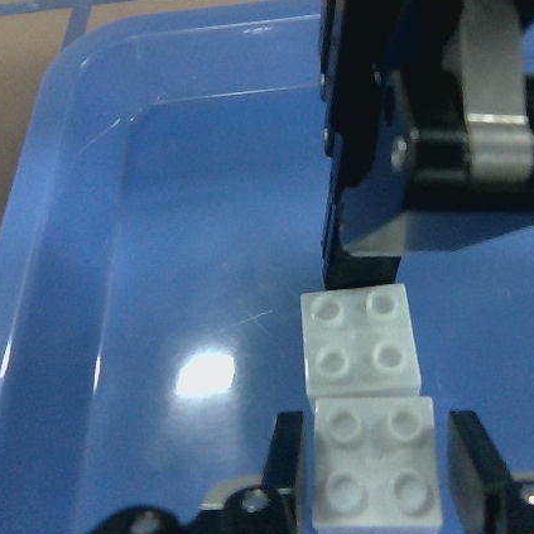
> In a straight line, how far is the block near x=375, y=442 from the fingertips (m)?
0.011 metres
